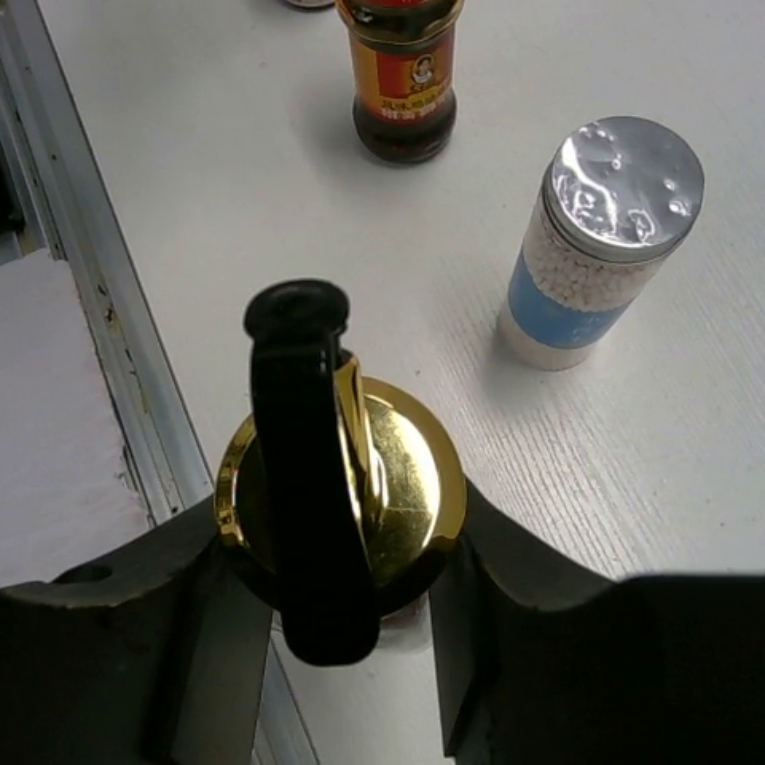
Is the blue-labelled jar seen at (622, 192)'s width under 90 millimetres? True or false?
True.

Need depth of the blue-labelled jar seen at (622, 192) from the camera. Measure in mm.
Approximately 229 millimetres.

